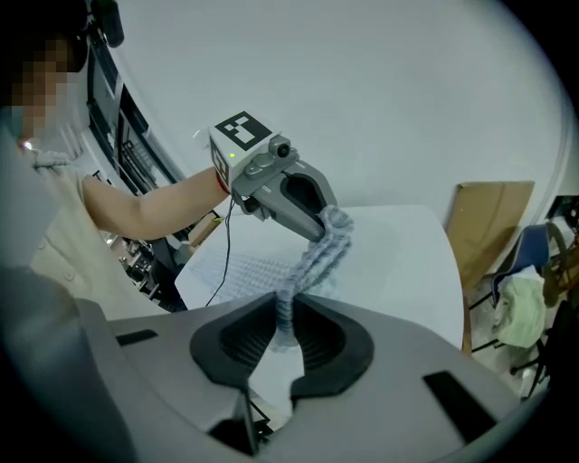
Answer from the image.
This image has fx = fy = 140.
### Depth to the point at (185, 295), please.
Approximately 53.6 cm

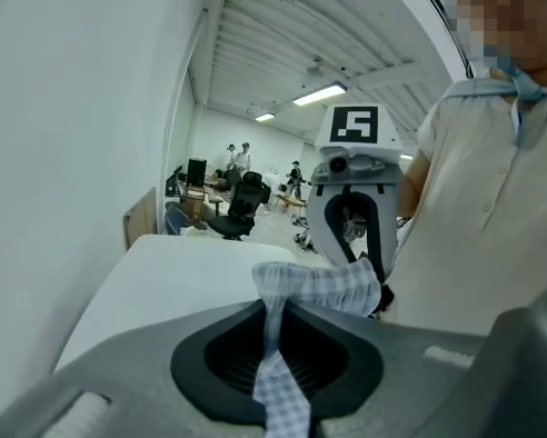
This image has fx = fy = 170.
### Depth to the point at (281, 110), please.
Approximately 379.3 cm

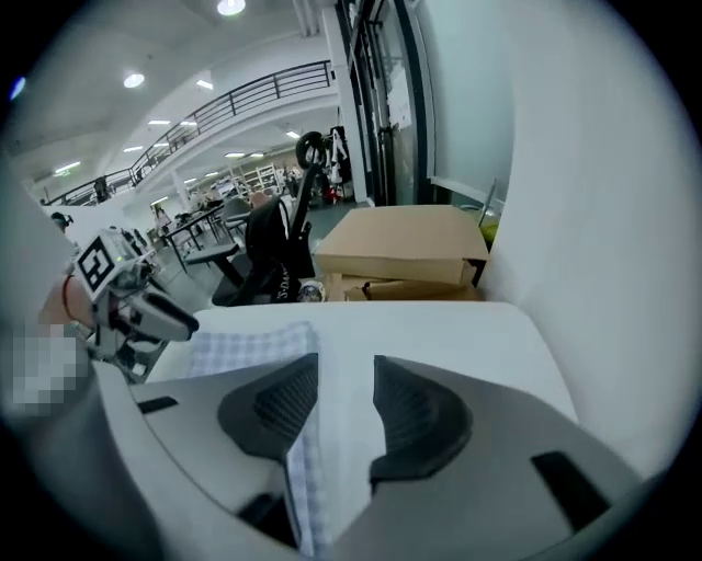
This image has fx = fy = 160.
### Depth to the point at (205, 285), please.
Approximately 179.2 cm

